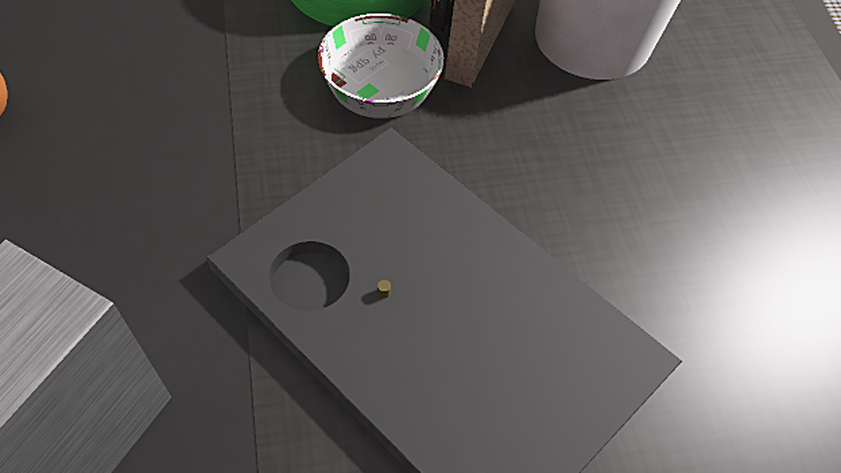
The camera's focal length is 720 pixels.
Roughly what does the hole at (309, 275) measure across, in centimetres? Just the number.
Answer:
4
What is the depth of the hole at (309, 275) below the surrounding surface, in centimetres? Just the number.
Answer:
1
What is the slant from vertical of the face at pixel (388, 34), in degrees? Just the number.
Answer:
20
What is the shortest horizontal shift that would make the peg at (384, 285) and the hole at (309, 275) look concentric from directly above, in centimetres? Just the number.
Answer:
4
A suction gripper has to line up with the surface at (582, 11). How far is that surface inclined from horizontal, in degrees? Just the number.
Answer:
86
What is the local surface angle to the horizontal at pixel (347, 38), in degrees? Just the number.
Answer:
71
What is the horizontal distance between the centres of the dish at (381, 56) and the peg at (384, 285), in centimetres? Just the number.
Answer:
15
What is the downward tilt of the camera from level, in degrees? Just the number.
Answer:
55
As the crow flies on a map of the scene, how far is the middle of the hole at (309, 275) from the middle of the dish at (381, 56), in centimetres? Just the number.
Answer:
14
